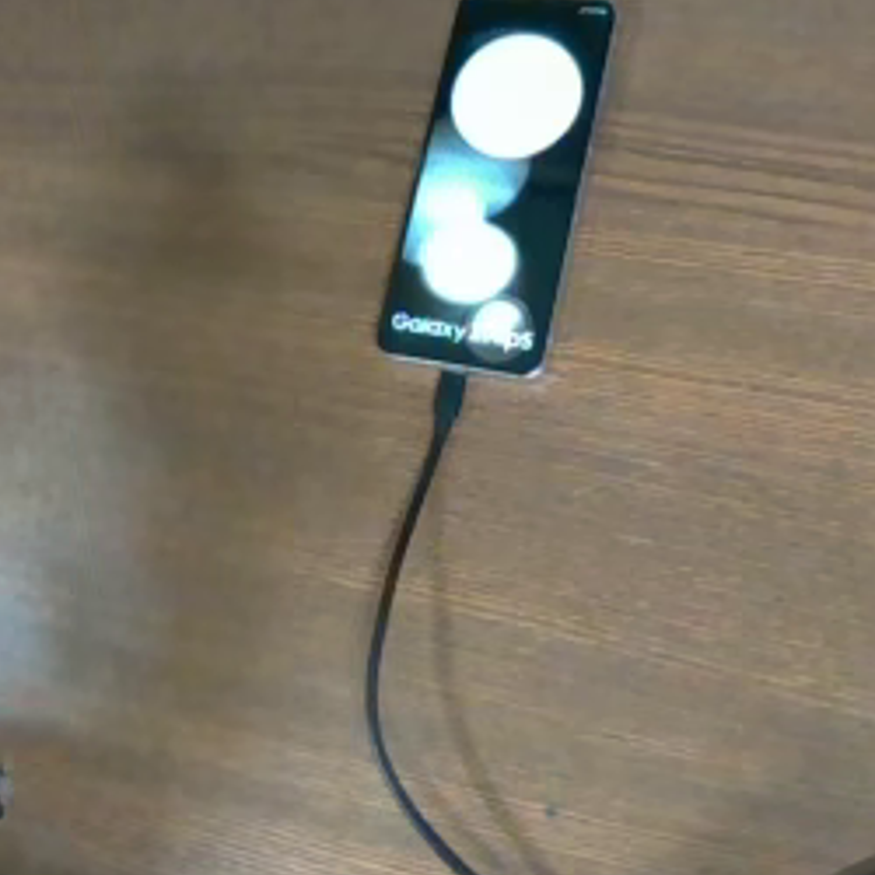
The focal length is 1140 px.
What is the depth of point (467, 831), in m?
0.409
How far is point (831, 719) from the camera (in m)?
0.393
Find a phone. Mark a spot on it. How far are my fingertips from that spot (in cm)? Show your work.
Where the fingertips would meet: pixel (505, 742), depth: about 9.5 cm
Phone: pixel (474, 281), depth: about 46.7 cm
Ahead = object depth - fingertip depth = 46.7 - 9.5 = 37.2 cm
Right of the fingertips: about -1.4 cm
Down from the fingertips: about -5.3 cm
Total distance = sqrt(ahead^2 + right^2 + down^2) = sqrt(37.2^2 + (-1.4)^2 + (-5.3)^2) = 37.6 cm
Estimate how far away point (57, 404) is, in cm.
49.8
